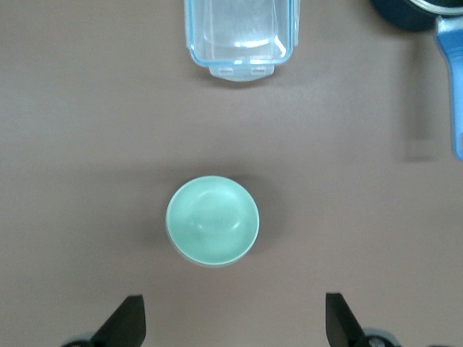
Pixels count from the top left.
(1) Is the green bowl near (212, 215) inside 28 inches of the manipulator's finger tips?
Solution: yes
